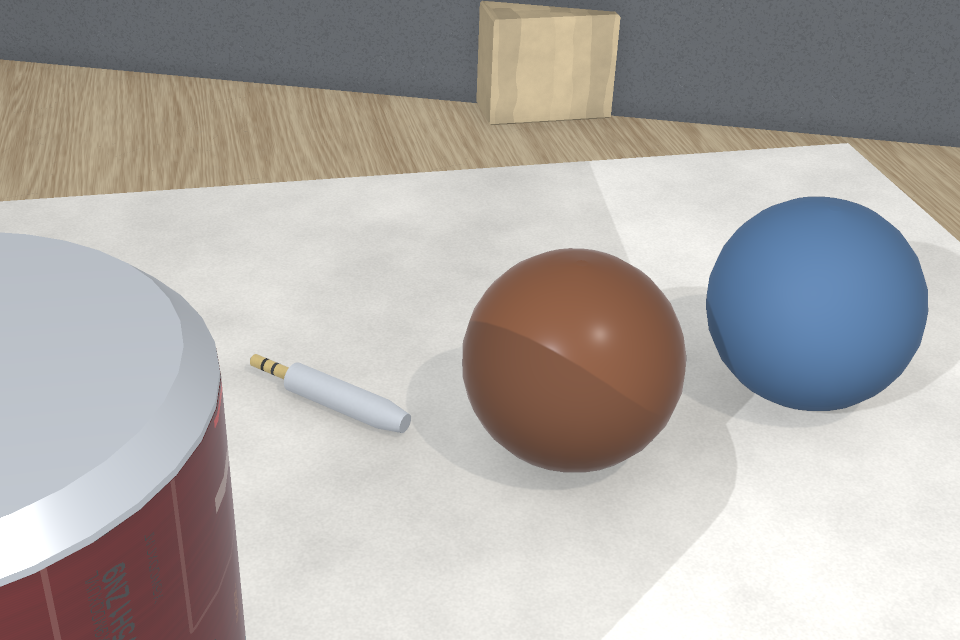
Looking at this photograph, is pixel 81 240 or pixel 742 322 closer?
pixel 742 322

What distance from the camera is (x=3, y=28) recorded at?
2593 mm

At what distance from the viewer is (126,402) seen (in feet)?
0.46

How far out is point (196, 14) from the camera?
2.51 meters

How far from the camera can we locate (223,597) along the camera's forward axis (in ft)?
0.52

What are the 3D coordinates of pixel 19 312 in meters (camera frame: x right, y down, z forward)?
(-0.058, -0.001, 0.156)

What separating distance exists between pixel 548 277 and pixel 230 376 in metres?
0.10

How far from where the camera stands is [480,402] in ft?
0.94

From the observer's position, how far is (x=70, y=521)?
0.13 m

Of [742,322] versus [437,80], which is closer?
[742,322]

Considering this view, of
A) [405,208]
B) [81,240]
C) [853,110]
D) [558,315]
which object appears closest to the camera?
[558,315]

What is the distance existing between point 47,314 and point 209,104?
240.1cm

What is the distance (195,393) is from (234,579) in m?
0.03

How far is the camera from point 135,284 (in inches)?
6.41

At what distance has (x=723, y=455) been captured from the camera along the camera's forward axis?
31.4 centimetres

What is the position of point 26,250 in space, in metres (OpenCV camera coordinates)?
(-0.062, -0.009, 0.169)

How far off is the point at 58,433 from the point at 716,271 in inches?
8.43

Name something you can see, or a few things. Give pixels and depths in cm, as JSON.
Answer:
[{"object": "plug", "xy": [337, 395], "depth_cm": 31.8}]
